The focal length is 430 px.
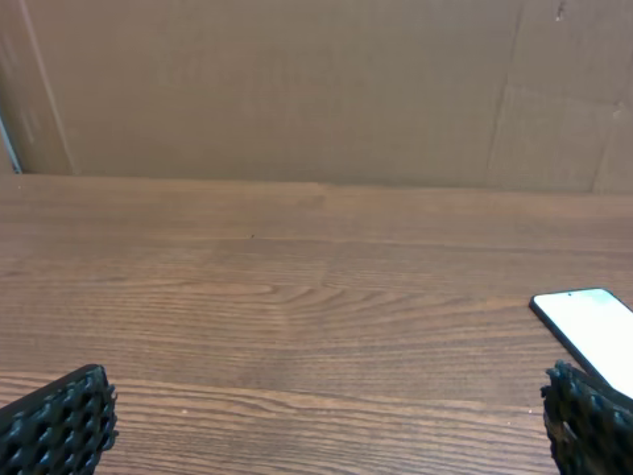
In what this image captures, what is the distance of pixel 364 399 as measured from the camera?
0.295m

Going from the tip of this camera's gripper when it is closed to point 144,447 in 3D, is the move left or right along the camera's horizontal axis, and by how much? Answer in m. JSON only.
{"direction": "left", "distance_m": 0.107}

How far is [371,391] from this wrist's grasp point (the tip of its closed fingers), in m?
0.223

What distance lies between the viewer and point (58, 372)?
319mm

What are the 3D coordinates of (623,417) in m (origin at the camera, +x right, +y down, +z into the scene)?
(0.052, 0.030, 0.071)

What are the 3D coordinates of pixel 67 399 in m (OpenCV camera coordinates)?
(-0.046, 0.030, 0.078)

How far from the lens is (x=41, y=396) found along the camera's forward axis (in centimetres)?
7.5

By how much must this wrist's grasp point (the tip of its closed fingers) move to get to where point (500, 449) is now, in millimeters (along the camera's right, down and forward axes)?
(114, 97, 167)

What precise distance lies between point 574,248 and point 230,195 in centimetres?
42.2

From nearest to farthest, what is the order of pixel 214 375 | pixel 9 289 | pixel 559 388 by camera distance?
pixel 559 388 → pixel 214 375 → pixel 9 289

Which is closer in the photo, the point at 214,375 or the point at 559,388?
the point at 559,388

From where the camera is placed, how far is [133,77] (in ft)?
2.002

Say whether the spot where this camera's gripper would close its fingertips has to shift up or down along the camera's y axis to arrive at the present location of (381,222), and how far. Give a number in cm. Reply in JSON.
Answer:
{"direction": "up", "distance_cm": 5.2}

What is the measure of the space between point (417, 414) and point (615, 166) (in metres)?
0.489

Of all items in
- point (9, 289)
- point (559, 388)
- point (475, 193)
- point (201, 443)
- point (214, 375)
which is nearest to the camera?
point (559, 388)

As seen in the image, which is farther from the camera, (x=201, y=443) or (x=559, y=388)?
(x=201, y=443)

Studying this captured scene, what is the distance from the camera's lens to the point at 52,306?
38.8 cm

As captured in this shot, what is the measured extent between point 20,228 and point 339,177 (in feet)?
1.374

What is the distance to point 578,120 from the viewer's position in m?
0.548

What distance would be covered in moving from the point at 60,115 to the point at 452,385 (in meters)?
0.679

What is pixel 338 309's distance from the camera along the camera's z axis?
0.377 meters

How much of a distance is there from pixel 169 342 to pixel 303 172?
361 mm

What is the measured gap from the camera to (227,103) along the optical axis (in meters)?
0.607

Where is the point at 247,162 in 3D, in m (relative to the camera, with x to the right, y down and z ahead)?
(-0.104, -0.112, 0.649)

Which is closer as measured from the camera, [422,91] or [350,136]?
[422,91]

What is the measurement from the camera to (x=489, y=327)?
355 mm

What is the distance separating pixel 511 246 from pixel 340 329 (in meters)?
0.234
